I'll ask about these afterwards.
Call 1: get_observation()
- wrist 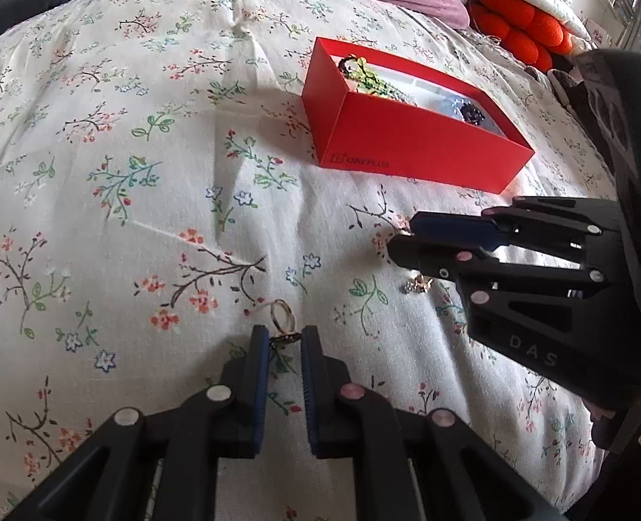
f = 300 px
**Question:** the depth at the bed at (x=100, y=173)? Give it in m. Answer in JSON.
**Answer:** {"answer_m": 0.132}

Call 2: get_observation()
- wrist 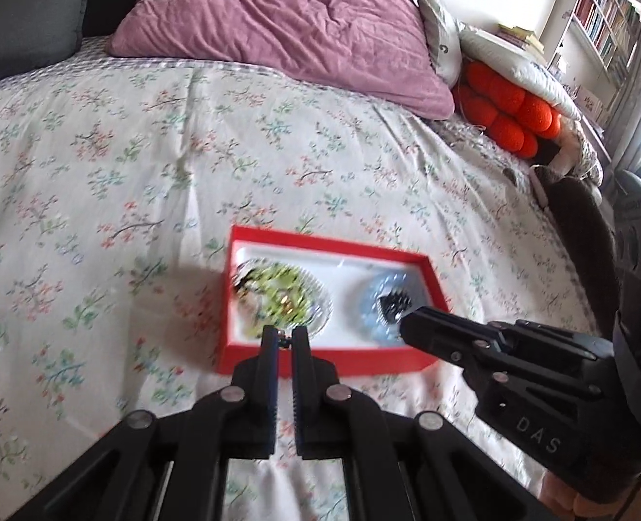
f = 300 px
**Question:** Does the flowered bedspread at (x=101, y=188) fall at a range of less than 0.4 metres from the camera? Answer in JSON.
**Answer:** {"answer": true}

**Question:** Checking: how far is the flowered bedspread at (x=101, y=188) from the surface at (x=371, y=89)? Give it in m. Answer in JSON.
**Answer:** {"answer_m": 0.569}

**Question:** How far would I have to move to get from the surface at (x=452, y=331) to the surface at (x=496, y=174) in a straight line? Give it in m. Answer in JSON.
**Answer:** {"answer_m": 0.551}

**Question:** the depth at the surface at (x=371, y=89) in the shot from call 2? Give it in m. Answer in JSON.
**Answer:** {"answer_m": 0.579}

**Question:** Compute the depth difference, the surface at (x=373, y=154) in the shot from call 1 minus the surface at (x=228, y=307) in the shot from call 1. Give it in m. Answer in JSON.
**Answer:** {"answer_m": 0.058}

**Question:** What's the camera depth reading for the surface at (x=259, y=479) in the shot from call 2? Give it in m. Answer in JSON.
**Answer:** {"answer_m": 0.155}

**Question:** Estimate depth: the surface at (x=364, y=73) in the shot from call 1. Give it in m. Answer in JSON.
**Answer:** {"answer_m": 0.164}

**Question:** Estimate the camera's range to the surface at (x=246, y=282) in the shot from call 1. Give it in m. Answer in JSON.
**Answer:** {"answer_m": 0.128}

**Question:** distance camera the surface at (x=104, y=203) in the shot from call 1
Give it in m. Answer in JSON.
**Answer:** {"answer_m": 0.124}

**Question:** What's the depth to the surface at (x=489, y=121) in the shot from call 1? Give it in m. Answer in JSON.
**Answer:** {"answer_m": 0.221}

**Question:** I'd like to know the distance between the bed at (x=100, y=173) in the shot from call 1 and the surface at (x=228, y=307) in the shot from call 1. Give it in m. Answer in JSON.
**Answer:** {"answer_m": 0.111}

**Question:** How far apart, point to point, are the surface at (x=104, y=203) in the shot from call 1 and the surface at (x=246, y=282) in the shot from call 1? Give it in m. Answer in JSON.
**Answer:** {"answer_m": 0.088}

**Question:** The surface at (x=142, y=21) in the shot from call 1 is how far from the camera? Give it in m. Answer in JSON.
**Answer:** {"answer_m": 0.213}

